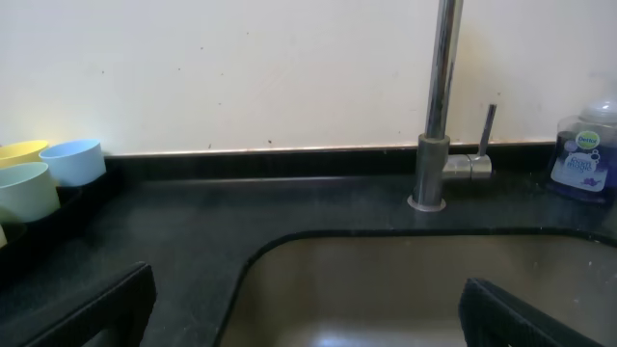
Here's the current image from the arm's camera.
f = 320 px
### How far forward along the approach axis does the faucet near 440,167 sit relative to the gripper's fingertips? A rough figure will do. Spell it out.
twelve inches

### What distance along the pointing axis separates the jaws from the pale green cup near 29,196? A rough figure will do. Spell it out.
ten inches

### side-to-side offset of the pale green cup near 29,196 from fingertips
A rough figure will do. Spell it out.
left fourteen inches

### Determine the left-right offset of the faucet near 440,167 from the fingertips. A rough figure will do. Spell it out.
right six inches

